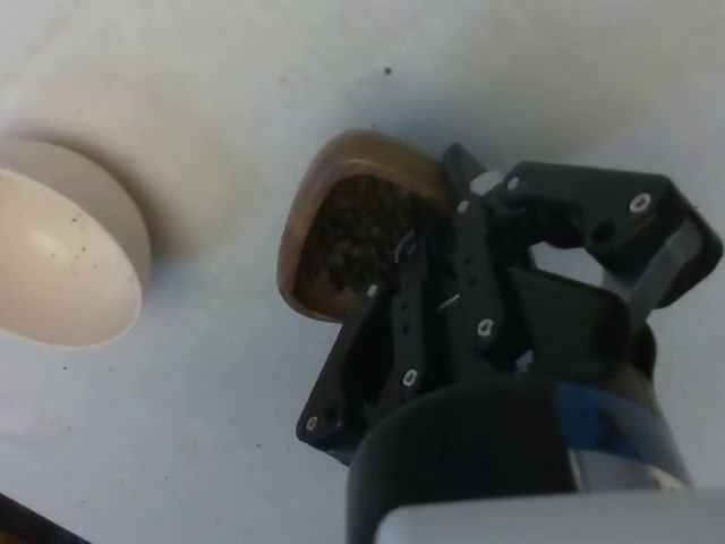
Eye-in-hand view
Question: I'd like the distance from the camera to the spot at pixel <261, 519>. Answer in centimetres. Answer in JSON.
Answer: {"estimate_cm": 59.7}

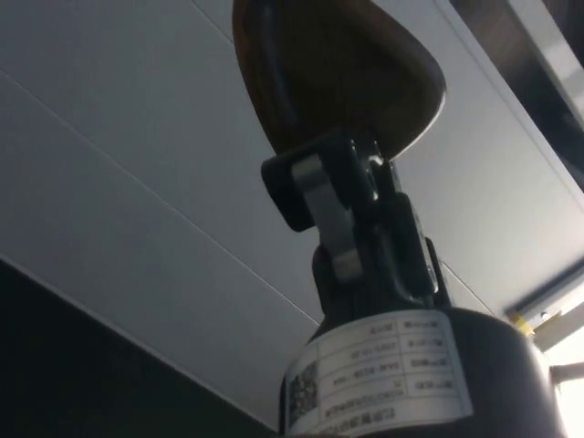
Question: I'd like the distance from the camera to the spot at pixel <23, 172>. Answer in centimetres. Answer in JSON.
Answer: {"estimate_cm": 133.5}

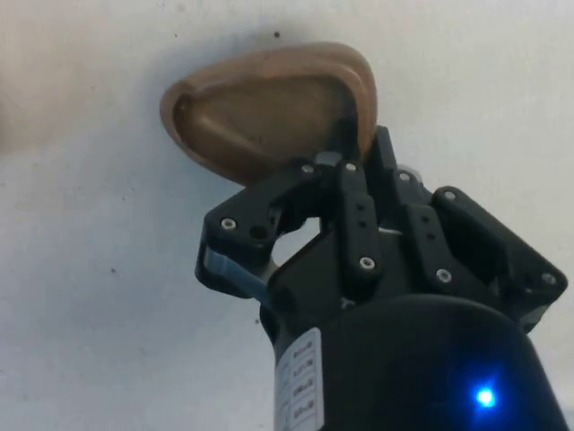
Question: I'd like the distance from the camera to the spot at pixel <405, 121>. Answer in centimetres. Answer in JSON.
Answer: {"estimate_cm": 32.2}

